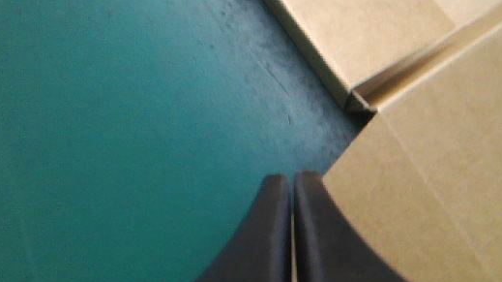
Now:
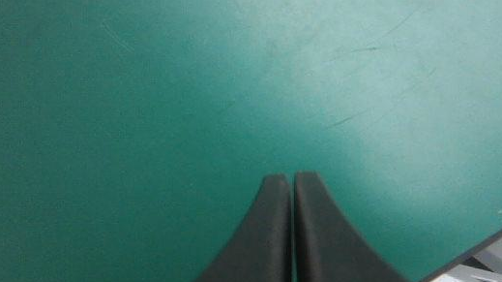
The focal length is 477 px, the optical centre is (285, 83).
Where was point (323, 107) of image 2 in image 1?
out of view
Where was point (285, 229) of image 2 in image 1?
on the gripper
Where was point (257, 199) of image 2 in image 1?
on the gripper
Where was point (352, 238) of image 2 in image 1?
on the gripper
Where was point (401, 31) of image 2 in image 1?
hidden
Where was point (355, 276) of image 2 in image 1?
on the gripper
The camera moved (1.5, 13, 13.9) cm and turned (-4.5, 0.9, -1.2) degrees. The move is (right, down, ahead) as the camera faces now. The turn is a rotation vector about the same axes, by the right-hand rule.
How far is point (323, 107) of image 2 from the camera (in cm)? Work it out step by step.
Match in image 1: out of view, so can't triangulate
Depth ≈ 20.5 cm
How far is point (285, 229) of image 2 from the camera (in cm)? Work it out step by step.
Match in image 1: it moves with the camera, so can't triangulate
Depth ≈ 9.2 cm
